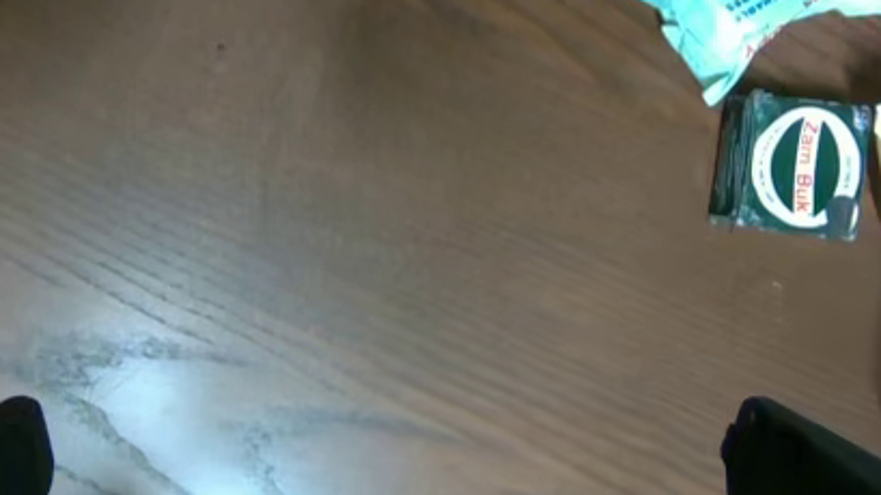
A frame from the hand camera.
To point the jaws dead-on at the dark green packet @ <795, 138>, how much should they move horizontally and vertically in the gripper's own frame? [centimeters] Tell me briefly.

Move 19.2 centimeters to the right and 4.7 centimeters down.

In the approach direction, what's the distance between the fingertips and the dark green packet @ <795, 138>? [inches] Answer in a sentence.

The forward distance from the fingertips along the gripper's pointing direction to the dark green packet @ <795, 138> is 9.1 inches.

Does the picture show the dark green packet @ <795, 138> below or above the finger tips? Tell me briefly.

The dark green packet @ <795, 138> appears above the finger tips in the picture.

